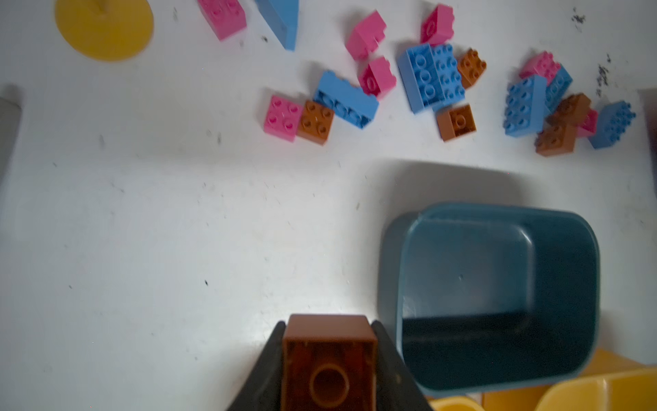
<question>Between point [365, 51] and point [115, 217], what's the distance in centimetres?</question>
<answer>28.8 centimeters</answer>
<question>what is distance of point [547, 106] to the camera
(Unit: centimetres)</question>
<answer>31.6 centimeters</answer>
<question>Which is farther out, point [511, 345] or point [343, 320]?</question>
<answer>point [511, 345]</answer>
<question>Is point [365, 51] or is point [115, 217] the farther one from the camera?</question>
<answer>point [365, 51]</answer>
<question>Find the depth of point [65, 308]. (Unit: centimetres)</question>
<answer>19.9 centimeters</answer>
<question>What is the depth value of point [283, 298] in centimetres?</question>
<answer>24.0 centimeters</answer>
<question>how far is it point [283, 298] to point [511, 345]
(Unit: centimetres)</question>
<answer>28.3 centimeters</answer>
